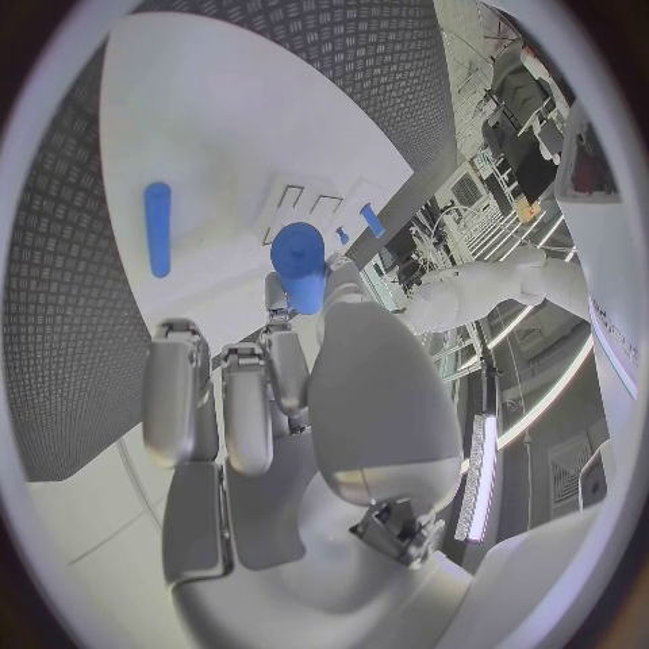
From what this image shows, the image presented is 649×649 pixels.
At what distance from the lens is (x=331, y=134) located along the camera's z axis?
0.116 metres

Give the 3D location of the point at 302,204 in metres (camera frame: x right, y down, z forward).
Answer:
(-0.014, -0.084, 0.147)

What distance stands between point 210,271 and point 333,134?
0.476 feet

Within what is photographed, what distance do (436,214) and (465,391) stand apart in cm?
223.4

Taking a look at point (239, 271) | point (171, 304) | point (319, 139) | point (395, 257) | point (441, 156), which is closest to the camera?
point (319, 139)

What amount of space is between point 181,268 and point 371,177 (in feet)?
0.753

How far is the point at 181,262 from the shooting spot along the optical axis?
119 mm

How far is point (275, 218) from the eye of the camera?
14.2 centimetres

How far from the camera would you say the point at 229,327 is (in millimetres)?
300

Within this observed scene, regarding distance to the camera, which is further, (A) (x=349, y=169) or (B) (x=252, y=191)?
(A) (x=349, y=169)

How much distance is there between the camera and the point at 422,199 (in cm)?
46.3

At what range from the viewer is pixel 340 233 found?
26.1 centimetres

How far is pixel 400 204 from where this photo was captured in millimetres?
385

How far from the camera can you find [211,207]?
103 millimetres

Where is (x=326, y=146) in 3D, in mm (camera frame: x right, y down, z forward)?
(7, -118, 123)

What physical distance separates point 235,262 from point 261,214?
5.3cm

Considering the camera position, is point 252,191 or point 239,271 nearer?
point 252,191

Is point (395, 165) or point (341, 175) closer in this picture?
point (341, 175)

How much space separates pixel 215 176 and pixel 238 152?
18 mm

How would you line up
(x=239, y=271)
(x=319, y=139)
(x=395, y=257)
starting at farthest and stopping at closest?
(x=395, y=257)
(x=239, y=271)
(x=319, y=139)

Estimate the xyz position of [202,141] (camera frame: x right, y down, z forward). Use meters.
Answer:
(-0.061, -0.077, 0.066)

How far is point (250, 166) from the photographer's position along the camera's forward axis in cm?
9.9

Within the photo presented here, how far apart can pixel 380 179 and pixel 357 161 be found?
0.080 m
